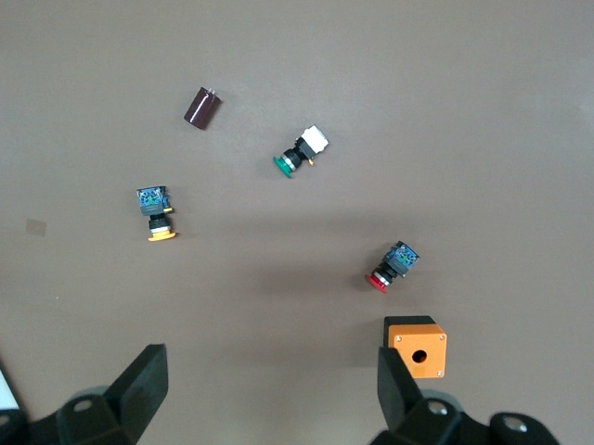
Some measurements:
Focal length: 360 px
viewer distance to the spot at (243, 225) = 55 cm
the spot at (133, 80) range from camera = 51 cm
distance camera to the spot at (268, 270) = 57 cm
